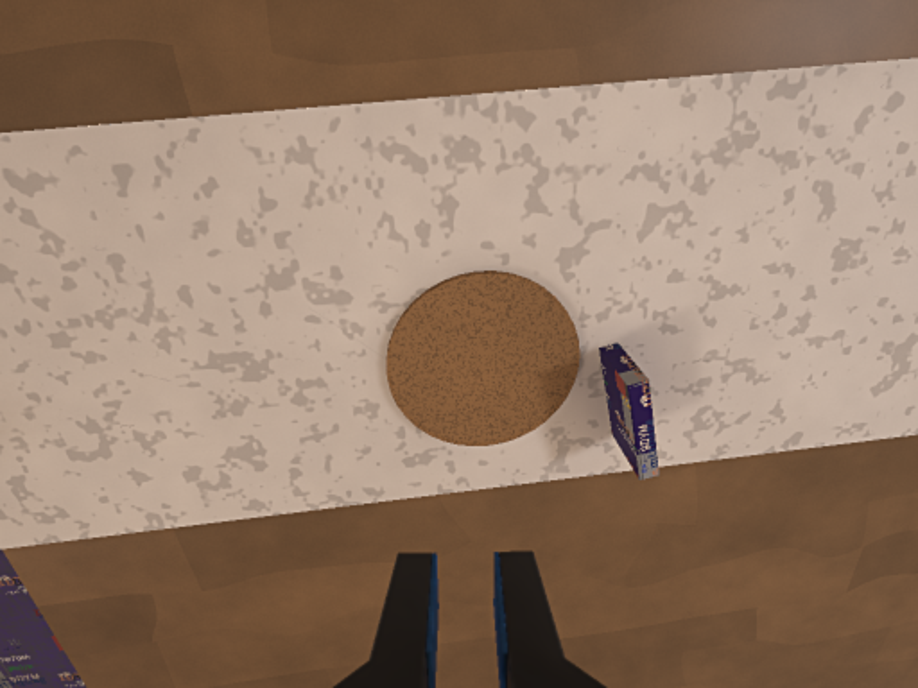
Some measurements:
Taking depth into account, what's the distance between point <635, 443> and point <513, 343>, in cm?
7.4 cm
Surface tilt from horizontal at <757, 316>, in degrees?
0 deg
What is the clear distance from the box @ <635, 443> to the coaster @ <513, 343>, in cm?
1.1 cm
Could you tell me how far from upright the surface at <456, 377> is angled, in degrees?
90 deg
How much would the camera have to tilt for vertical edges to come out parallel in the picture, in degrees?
63 deg
